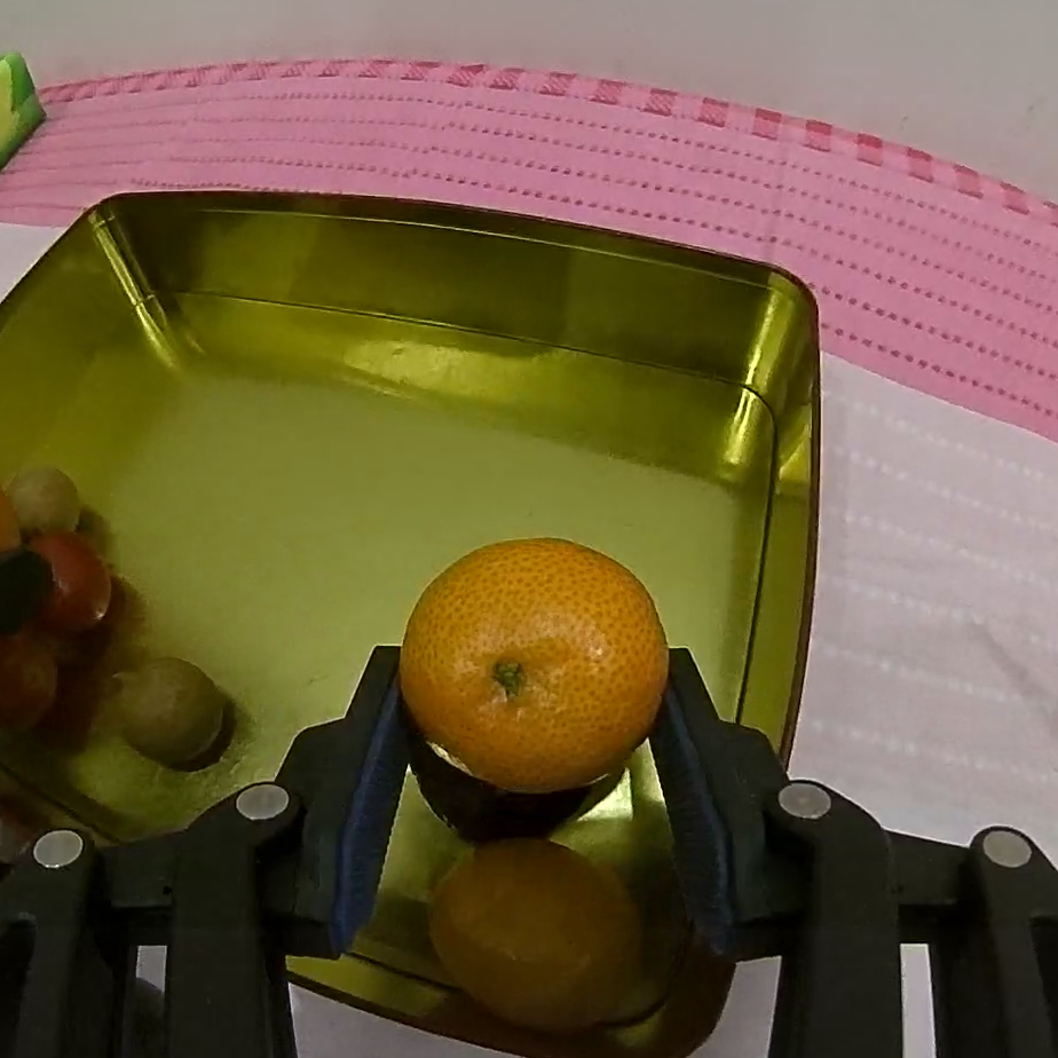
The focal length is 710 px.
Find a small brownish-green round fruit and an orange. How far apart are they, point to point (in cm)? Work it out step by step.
Small brownish-green round fruit: at (173, 713), depth ≈ 13.7 cm
Orange: at (535, 647), depth ≈ 9.8 cm
Gap in the image plane ≈ 8.4 cm
Depth gap = 13.7 - 9.8 = 3.9 cm
Straight-line distance = sqrt(gap in the image plane^2 + depth gap^2) = sqrt(8.4^2 + 3.9^2) = 9.3 cm
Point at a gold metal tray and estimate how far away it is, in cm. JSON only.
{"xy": [293, 404], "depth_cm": 20.9}
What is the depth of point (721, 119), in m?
0.290
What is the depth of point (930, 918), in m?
0.062
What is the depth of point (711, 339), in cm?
18.9
